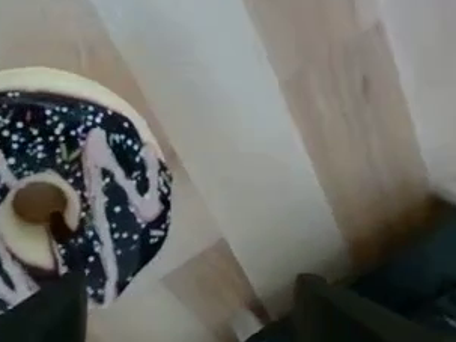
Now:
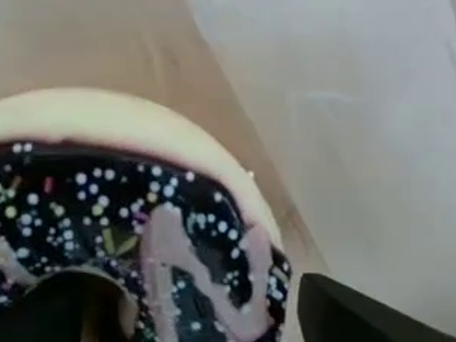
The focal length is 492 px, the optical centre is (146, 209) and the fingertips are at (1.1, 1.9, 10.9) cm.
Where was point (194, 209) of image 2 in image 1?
[113, 131]
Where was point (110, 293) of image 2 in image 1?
[58, 202]
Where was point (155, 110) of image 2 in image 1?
[84, 84]
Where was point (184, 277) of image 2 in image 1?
[109, 175]
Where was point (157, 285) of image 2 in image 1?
[92, 181]
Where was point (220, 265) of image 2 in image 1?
[129, 167]
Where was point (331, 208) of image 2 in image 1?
[198, 154]
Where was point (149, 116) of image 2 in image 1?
[82, 80]
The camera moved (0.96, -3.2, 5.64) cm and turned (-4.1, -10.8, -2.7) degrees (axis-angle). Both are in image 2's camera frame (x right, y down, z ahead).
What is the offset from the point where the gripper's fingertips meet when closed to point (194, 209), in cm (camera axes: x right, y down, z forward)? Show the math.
Match in image 1: (113, 131)
Lens distortion: small
Without the rotation = (113, 131) rotated by (4.1, 10.8, 2.7) degrees = (211, 94)
Shift in y = 94 - 209 = -115 px
Pixels from centre = 94 - 209 = -115 px
Depth = (focal length * move down - pixels from centre * move ahead) / shift = (492 * (-3.2) - (-115) * 5.64) / (-115) = (-1574.4 - (-648.6)) / (-115) = -925.8 / (-115) = 8.1 cm
Right of the camera = (x - centre x) * depth / focal length = (194 - 146) * 8.1 / 492 = 0.8 cm
Down from the camera = (y - centre y) * depth / focal length = (209 - 209) * 8.1 / 492 = 0.0 cm
Offset = (right, down, depth) - fingertips = (0.8, 0.0, 8.1) - (1.1, 1.9, 10.9) = (-0.3, -1.9, -2.8) cm
Between the fingers? no
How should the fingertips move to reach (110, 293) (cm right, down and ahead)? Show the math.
Match in image 1: (58, 202)
Lens distortion: small
Without the rotation = (58, 202) rotated by (4.1, 10.8, 2.7) degrees = (153, 165)
Shift in y = 165 - 293 = -128 px
Pixels from centre = 165 - 209 = -44 px
Depth = (focal length * move down - pixels from centre * move ahead) / shift = (492 * (-3.2) - (-44) * 5.64) / (-128) = (-1574.4 - (-248.16)) / (-128) = -1326.24 / (-128) = 10.4 cm
Right of the camera = (x - centre x) * depth / focal length = (110 - 146) * 10.4 / 492 = -0.8 cm
Down from the camera = (y - centre y) * depth / focal length = (293 - 209) * 10.4 / 492 = 1.8 cm
Offset = (right, down, depth) - fingertips = (-0.8, 1.8, 10.4) - (1.1, 1.9, 10.9) = (-1.9, -0.1, -0.5) cm
Between the fingers? yes
